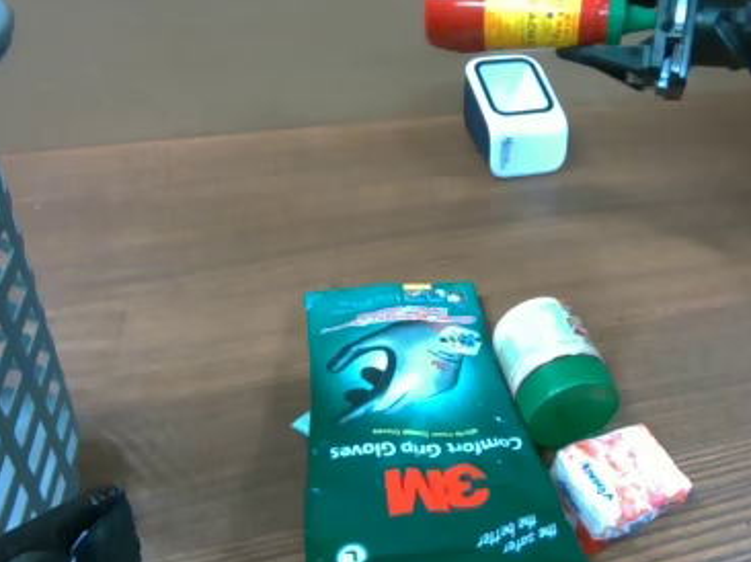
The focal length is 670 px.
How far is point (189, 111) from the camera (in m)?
0.72
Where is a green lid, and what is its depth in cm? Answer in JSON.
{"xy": [569, 388], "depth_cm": 41.7}
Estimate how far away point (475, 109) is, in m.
0.71
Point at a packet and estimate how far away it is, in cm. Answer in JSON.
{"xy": [442, 542], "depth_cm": 33.7}
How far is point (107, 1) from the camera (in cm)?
63.1
